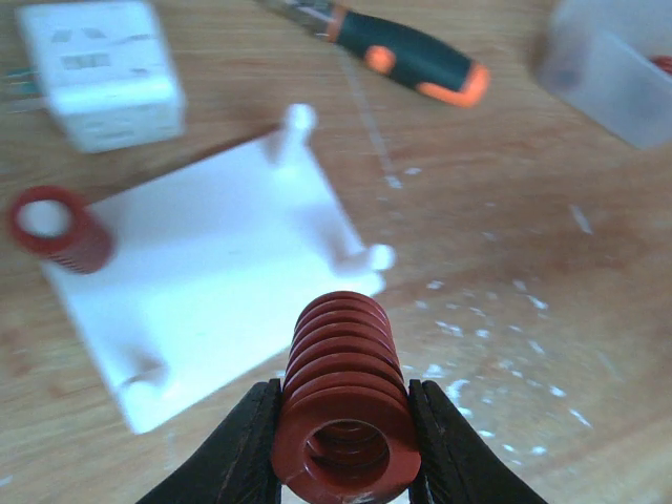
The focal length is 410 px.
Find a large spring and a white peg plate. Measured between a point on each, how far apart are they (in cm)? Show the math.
Large spring: at (341, 408), depth: about 7.9 cm
White peg plate: at (221, 285), depth: about 23.2 cm
Gap in the image plane: about 7.0 cm
Depth gap = 23.2 - 7.9 = 15.3 cm
Straight-line distance = sqrt(gap in the image plane^2 + depth gap^2) = sqrt(7.0^2 + 15.3^2) = 16.8 cm
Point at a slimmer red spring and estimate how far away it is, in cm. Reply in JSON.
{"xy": [58, 226], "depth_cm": 16.3}
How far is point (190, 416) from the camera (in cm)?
22.7
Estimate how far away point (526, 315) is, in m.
0.308
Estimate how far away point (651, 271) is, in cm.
35.8
